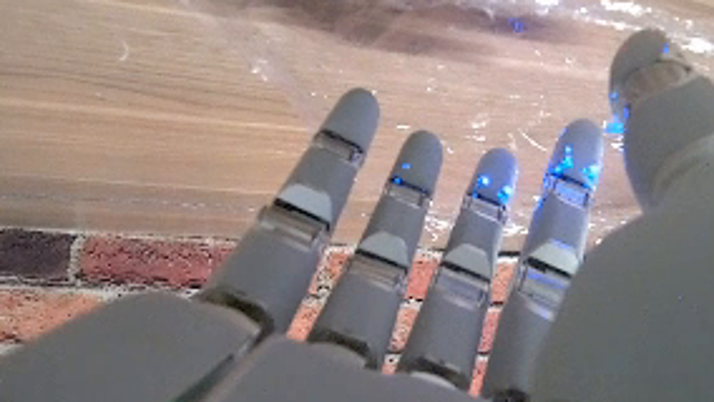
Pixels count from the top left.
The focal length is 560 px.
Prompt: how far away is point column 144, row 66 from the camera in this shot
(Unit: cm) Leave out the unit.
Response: 23.8

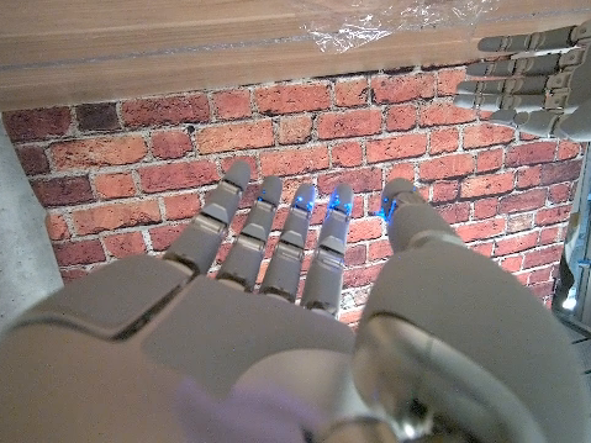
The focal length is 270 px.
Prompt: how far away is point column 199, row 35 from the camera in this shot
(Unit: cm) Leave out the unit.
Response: 36.1

